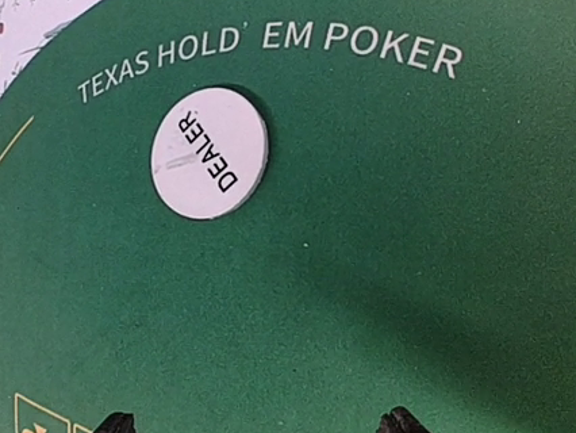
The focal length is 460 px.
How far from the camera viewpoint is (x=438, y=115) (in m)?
0.132

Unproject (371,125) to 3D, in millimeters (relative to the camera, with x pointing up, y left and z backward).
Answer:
(28, -26, -140)

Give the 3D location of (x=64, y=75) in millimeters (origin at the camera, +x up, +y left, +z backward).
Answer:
(69, 109, -200)

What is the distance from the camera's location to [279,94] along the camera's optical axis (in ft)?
0.503

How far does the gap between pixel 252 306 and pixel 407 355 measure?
5.2 cm

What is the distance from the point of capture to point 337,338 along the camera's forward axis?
137 millimetres

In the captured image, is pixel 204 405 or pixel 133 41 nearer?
pixel 204 405

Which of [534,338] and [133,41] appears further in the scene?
[133,41]

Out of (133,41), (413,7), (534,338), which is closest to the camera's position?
(534,338)

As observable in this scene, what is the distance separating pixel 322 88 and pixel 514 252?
0.259 feet

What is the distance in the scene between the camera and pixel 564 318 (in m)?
0.112

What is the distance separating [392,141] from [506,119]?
0.036 m

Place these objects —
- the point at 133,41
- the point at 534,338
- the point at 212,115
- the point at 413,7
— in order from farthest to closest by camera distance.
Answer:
the point at 133,41, the point at 212,115, the point at 413,7, the point at 534,338

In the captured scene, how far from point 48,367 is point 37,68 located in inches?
6.04

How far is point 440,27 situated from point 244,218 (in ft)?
0.296

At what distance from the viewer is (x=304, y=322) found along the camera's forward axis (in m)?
0.142

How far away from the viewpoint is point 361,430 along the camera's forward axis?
13.1 centimetres

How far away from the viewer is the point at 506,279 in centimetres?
12.0

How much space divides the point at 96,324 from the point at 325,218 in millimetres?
105

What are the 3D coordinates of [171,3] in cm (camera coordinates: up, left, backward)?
(9.1, 4.9, -17.8)

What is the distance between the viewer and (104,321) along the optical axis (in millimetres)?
173

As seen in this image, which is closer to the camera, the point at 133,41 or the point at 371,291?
the point at 371,291

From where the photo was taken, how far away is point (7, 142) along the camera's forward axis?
214 mm
